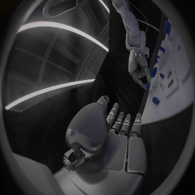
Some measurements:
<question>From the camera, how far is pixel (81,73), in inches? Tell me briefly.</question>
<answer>The range from the camera to pixel (81,73) is 95.3in.</answer>
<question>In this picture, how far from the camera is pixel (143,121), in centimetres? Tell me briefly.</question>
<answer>Relative to the camera, pixel (143,121) sits at a depth of 15.5cm.</answer>
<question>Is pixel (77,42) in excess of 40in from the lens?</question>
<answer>Yes</answer>
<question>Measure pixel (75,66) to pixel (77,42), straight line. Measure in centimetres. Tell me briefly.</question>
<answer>In the real scene, pixel (75,66) and pixel (77,42) are separated by 79.8cm, point to point.</answer>
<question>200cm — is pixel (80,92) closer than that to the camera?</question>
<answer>Yes</answer>
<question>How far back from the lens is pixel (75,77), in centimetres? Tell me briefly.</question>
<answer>Pixel (75,77) is at a depth of 227.5cm.</answer>
